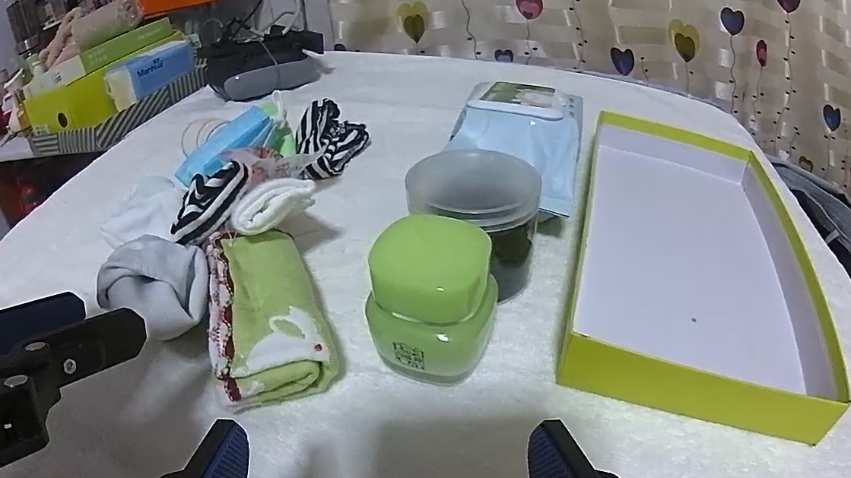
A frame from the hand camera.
After a quarter turn counterclockwise, is the green jar above or below the pale grey bundled sock at (160,279)?
above

Sorting the green jar and the pale grey bundled sock at (160,279) by pixel x in descending order, which comes first, the green jar or the pale grey bundled sock at (160,279)?
the green jar

To hold on to the part of the lime-edged shallow cardboard box at (697,302) with a single half-width crop, which side should I cut away, right or left?
left

